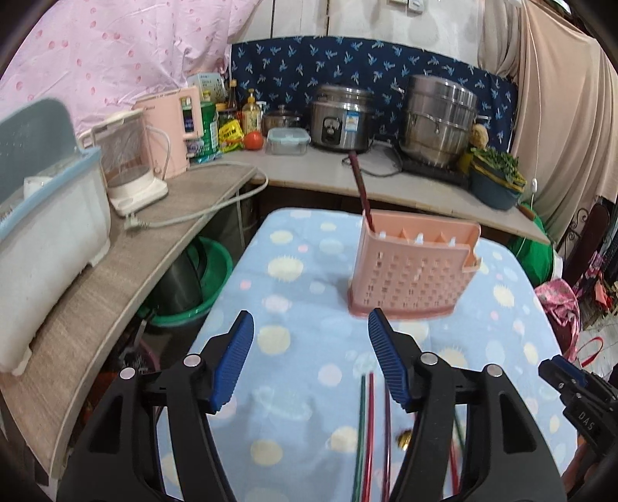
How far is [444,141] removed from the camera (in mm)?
646

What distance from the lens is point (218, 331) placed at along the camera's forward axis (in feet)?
1.00

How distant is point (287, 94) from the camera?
3.261ft

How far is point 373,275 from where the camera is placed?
29.4 cm

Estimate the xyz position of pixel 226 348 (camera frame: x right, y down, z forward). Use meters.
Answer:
(-0.032, 0.038, 0.083)

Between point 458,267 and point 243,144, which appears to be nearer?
point 458,267

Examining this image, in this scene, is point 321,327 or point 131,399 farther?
point 321,327

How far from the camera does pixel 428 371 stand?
66 mm

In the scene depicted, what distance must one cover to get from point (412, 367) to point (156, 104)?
2.246 ft

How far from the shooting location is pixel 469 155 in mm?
719

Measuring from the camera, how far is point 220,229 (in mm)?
729

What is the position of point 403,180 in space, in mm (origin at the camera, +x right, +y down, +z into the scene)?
(299, -221, 694)

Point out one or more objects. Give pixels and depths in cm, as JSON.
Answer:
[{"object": "blue dotted tablecloth", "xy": [301, 347], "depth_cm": 29.9}]

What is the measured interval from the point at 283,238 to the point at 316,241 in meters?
0.07

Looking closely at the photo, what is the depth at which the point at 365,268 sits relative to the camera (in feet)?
0.95

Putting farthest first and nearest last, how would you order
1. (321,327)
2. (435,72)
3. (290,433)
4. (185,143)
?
(435,72) > (185,143) > (321,327) > (290,433)

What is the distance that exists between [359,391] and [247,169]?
57.9cm

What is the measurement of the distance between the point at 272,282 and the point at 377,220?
0.650 feet
